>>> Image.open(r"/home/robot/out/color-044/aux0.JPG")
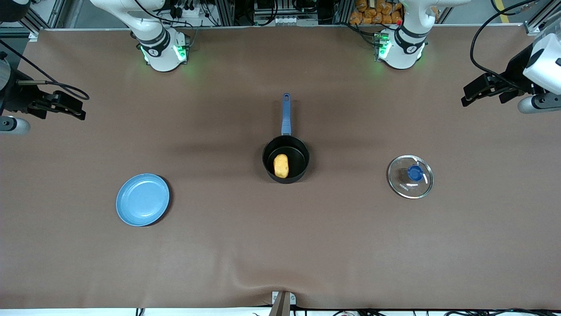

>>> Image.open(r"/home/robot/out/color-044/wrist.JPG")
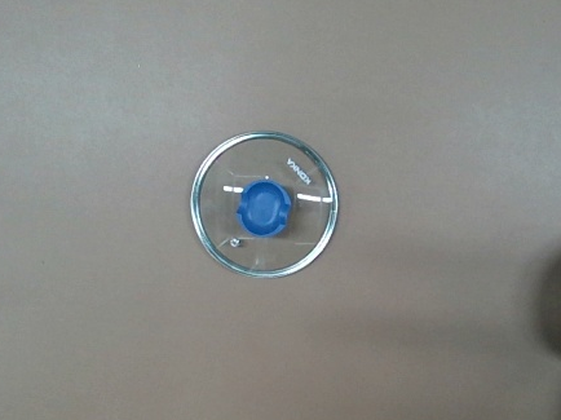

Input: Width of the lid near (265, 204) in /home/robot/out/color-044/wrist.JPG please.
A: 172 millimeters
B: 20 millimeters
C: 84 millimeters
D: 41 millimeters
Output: A
